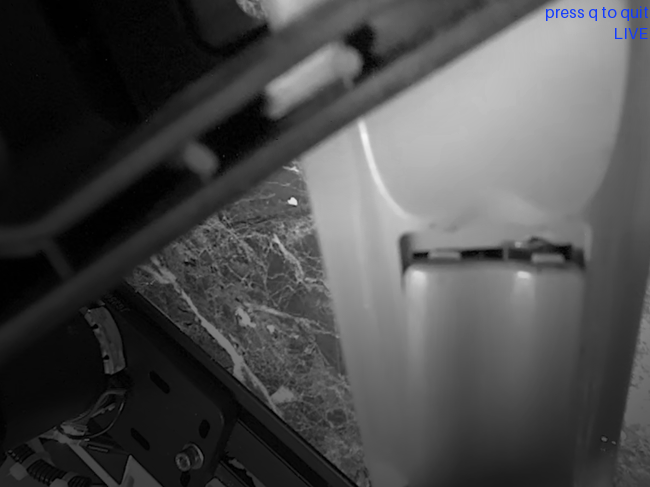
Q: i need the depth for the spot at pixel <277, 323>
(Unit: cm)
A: The depth is 30.4 cm.
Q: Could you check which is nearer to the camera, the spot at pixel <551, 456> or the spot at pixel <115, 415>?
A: The spot at pixel <551, 456> sits closer.
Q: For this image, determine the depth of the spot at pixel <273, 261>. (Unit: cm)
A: It's about 29.7 cm away.
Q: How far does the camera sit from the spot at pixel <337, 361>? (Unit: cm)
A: About 28.6 cm.
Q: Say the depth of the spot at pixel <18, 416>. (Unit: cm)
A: The depth is 31.9 cm.
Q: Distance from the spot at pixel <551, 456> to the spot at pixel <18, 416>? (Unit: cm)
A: About 29.6 cm, straight-line.
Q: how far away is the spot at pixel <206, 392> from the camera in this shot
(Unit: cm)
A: I'd estimate 33.2 cm.
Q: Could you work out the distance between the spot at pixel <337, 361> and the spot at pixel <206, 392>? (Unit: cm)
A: About 8.2 cm, straight-line.
